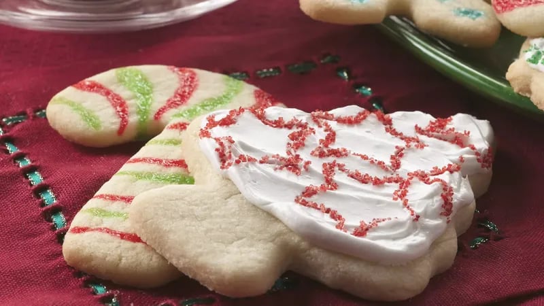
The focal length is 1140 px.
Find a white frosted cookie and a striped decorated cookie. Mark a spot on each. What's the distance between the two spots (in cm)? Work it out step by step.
White frosted cookie: at (319, 198), depth: about 26.4 cm
Striped decorated cookie: at (149, 167), depth: about 28.4 cm
Offset in the image plane: about 4.2 cm
Depth offset = 28.4 - 26.4 = 2.0 cm
Distance = sqrt(offset in the image plane^2 + depth offset^2) = sqrt(4.2^2 + 2.0^2) = 4.7 cm
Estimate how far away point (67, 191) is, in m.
0.29
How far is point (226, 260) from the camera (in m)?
0.25
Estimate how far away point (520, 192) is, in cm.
29.4
